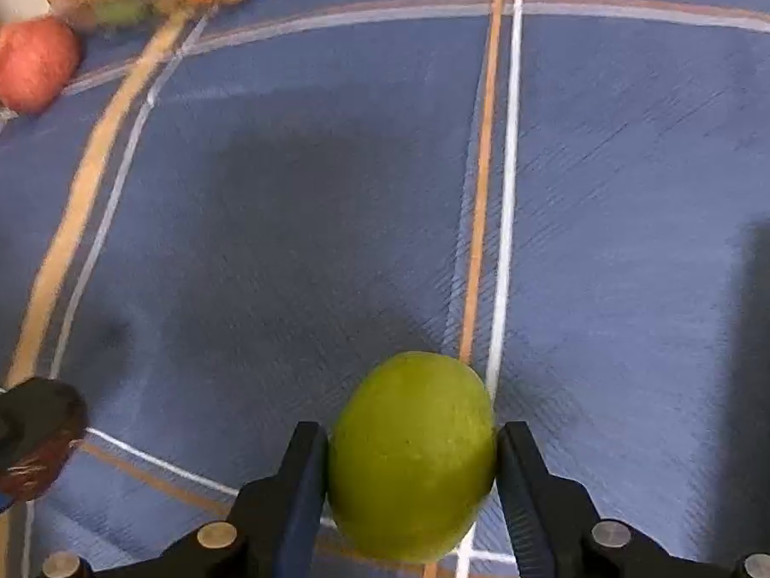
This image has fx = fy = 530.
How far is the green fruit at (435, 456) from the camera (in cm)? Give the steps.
Real size ≈ 3.5 cm
Opposite edges: (329, 456), (494, 456)
Size in pixels = 494 − 329 = 165 px
Depth = focal length × real size / size in pixels = 530 × 3.5 / 165 = 11.2 cm
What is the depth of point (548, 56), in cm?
19.4
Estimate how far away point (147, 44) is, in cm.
29.7
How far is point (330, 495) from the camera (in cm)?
11.0
